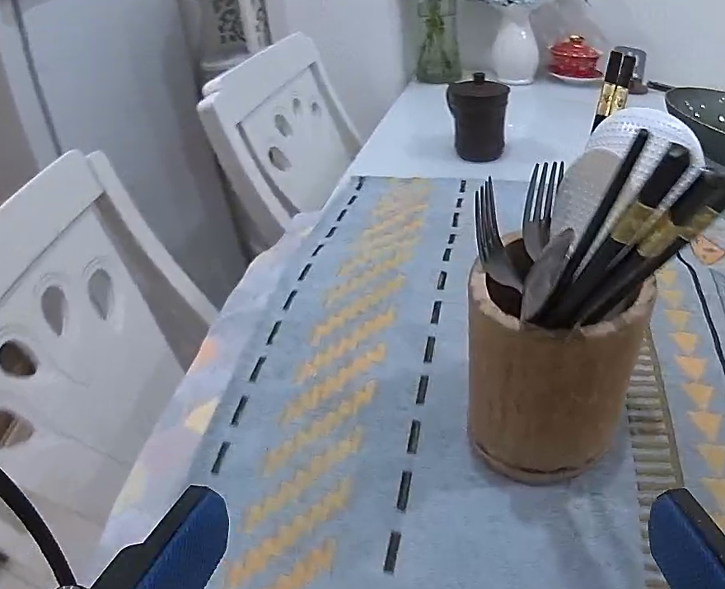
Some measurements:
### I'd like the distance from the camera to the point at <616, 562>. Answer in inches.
Approximately 7.9 in

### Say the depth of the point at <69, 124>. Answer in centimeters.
Approximately 81.0 cm

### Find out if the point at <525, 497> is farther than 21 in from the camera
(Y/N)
N

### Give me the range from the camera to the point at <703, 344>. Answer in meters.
Approximately 0.294 m

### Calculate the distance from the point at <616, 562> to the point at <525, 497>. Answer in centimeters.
Approximately 6.2 cm

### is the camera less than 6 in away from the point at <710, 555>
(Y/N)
Y

